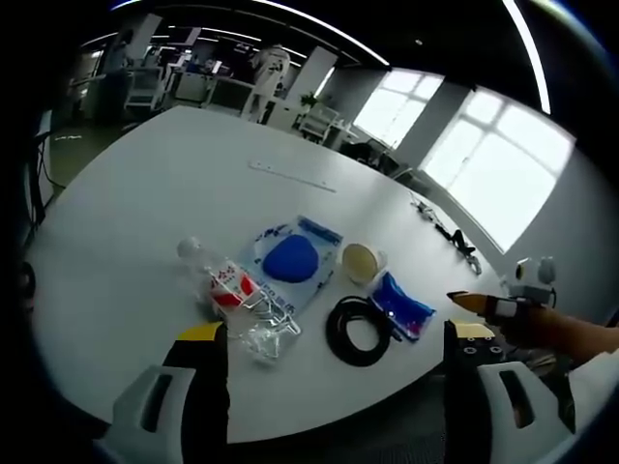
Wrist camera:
The spot at (x=490, y=240) — depth, in mm? 1774
Looking at this photo, what's the depth of the spot at (x=321, y=105), in mm? 2787
Let me know the depth of the spot at (x=251, y=314). (in mm) 179
What's the depth to the spot at (x=282, y=180), in mm? 538
Does the spot at (x=370, y=289) fall at a range of less than 200 mm from the camera? No.
From the camera's point of view, which is nearer: the spot at (x=266, y=79) or the spot at (x=158, y=217)? spot at (x=158, y=217)
